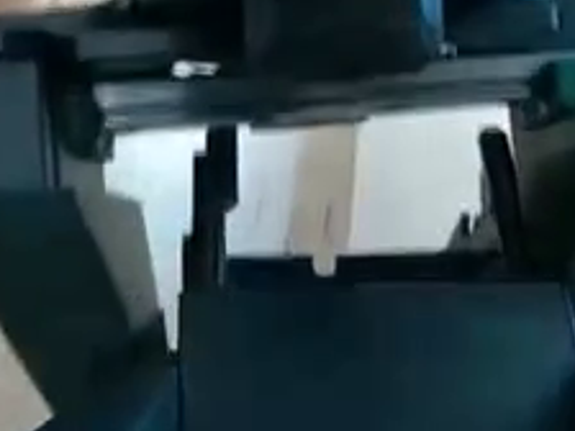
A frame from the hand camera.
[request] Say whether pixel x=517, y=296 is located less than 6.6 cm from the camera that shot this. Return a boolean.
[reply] false
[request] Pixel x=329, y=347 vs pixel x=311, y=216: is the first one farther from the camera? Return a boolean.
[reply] false
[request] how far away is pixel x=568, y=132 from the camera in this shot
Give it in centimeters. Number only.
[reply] 10.2
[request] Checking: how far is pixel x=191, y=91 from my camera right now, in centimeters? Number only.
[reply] 9.7
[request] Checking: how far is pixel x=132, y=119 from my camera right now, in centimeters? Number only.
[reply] 10.1
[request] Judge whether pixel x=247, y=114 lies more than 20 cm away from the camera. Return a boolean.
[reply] false
